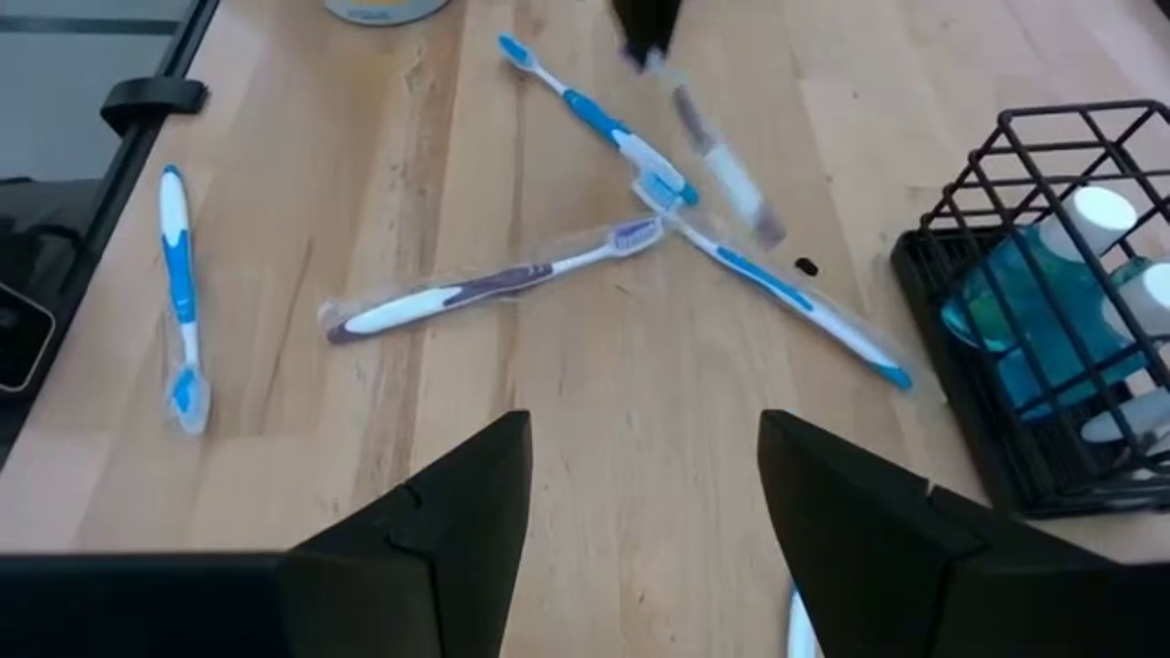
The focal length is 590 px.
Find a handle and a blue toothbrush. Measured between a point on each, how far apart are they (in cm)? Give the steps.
Handle: at (436, 300), depth ~ 31.1 cm
Blue toothbrush: at (611, 128), depth ~ 36.9 cm
Difference in the image plane ~ 14.6 cm
Depth difference = 36.9 - 31.1 = 5.8 cm
Total distance = sqrt(difference in the image plane**2 + depth difference**2) = sqrt(14.6**2 + 5.8**2) = 15.7 cm
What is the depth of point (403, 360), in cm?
29.8
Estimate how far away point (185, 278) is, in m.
0.309
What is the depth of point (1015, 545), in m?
0.059
